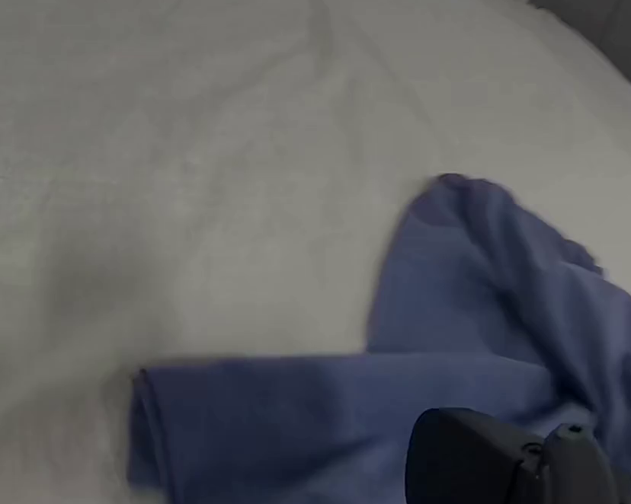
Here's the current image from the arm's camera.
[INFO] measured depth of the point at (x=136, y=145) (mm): 217
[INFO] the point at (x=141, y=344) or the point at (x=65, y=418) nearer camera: point at (x=65, y=418)
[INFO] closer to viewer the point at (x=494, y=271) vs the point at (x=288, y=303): point at (x=288, y=303)
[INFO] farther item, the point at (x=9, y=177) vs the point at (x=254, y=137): point at (x=254, y=137)
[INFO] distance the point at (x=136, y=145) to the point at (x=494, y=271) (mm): 211
